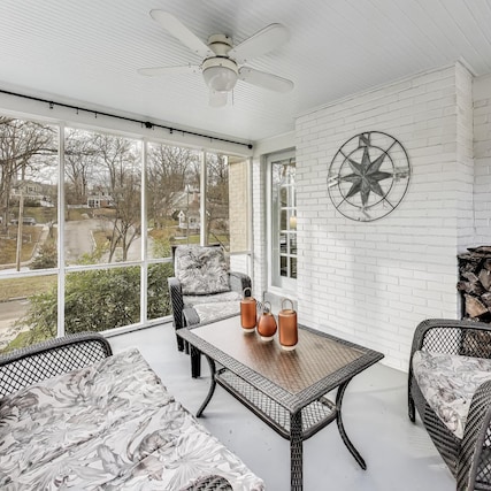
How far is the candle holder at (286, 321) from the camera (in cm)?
180.4
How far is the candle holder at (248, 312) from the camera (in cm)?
209.6
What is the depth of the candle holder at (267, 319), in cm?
193.2
